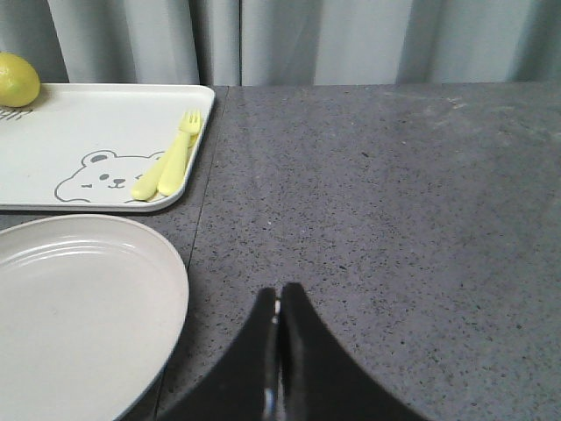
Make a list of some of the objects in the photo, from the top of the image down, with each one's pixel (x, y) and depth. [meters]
1. yellow fruit: [19, 82]; 0.534 m
2. white tray: [80, 147]; 0.487 m
3. yellow fork: [172, 178]; 0.422 m
4. white plate: [93, 308]; 0.314 m

